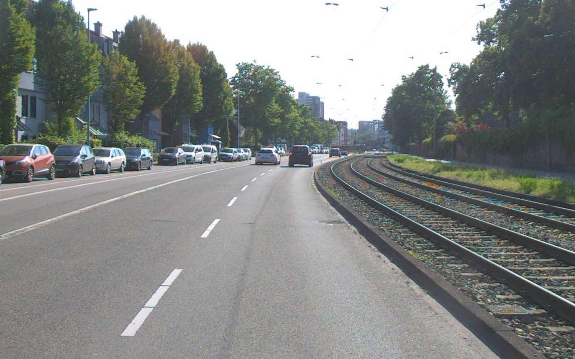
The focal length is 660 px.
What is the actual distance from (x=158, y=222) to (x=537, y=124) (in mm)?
33943

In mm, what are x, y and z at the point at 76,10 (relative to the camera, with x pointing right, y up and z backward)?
(-14094, 10717, -43706)

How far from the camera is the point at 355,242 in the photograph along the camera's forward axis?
11091 millimetres

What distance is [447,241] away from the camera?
36.0ft

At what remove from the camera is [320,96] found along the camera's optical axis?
61.7 metres

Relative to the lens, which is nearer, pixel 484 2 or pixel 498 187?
pixel 484 2

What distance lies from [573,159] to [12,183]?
28.5 meters

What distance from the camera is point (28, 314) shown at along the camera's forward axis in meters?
6.01

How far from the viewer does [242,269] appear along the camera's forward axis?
27.4 feet

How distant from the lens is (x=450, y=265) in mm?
8900

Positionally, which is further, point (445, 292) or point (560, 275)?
point (560, 275)

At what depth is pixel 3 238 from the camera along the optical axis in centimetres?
1060

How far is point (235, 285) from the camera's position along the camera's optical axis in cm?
738

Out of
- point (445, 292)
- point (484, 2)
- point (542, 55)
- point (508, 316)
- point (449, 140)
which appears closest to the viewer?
point (508, 316)

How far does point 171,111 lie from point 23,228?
198ft

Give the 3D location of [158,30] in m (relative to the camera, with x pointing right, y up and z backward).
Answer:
(-12.13, 13.30, -61.71)

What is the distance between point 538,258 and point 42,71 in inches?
1581

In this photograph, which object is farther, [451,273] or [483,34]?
[483,34]

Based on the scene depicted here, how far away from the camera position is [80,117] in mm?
49616

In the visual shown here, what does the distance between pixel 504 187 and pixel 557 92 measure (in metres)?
28.8

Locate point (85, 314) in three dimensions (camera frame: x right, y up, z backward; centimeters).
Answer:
(-183, -117, -607)

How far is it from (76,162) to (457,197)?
67.1 feet

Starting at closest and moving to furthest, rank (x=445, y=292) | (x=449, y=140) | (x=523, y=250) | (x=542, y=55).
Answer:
(x=445, y=292) → (x=523, y=250) → (x=542, y=55) → (x=449, y=140)
